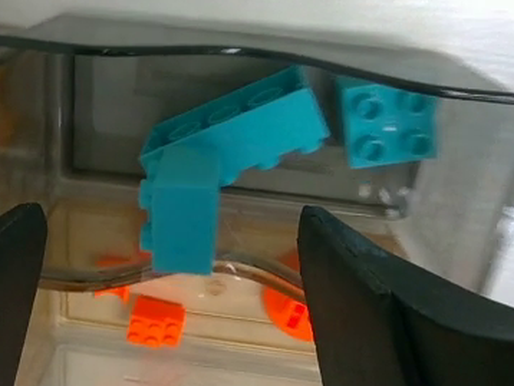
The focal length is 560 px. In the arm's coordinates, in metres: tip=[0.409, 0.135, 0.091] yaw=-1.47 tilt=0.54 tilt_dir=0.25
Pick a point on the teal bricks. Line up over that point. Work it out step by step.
Teal bricks: pixel (230, 139)
Going straight down, the gripper lands at: (177, 184)
Gap right in the image ~ 0.016 m
Gap up in the image ~ 0.004 m
Image right, in the arm's axes = (cos(yaw), sin(yaw)) = (cos(-1.47), sin(-1.47)) = (0.101, -0.995)
Image up, in the arm's axes = (-sin(yaw), cos(yaw)) = (0.995, 0.101)
Move = gap right * image right + gap up * image up = 0.016 * (0.101, -0.995) + 0.004 * (0.995, 0.101) = (0.006, -0.016) m
Target = tip + move = (0.409, 0.135) + (0.006, -0.016) = (0.415, 0.119) m
Length of the move = sqrt(0.006**2 + (-0.016)**2) = 0.017 m
Lined up to begin with (within 0.02 m)? 0.017 < 0.02, so yes
